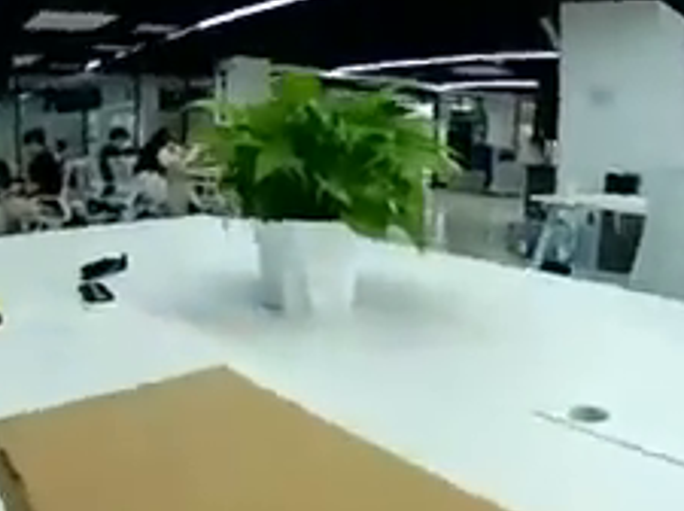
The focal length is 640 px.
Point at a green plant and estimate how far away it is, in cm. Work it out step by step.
Location: (314, 153)
Opposite edges: (315, 221), (336, 92)
Span in pixels = √((336 - 315)² + (221 - 92)²) = 131 px
Physical span ≈ 17.4 cm
Distance from the camera = focal length × physical span / span in pixels = 640 × 17.4 / 131 = 85.0 cm
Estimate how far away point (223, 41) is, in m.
5.277
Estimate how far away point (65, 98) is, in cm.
538.9
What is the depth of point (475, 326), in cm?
84.3
